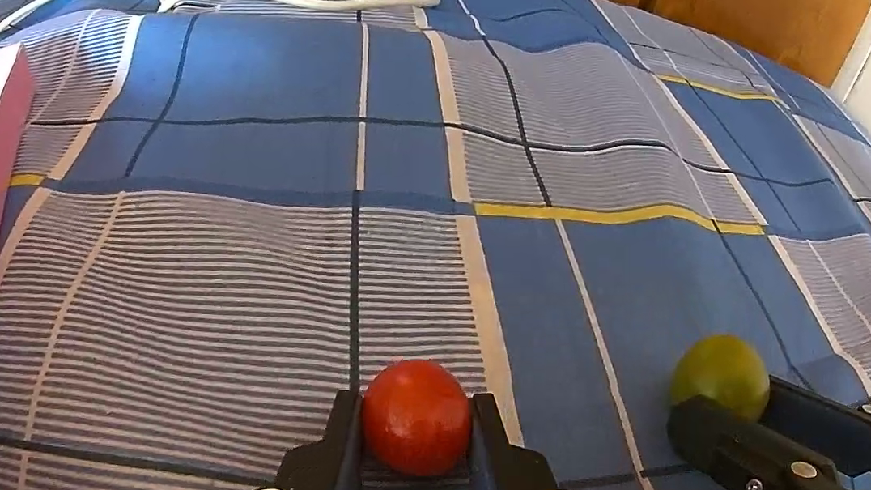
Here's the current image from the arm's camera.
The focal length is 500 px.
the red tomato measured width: 1 inch
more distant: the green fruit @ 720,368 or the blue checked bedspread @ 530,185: The blue checked bedspread
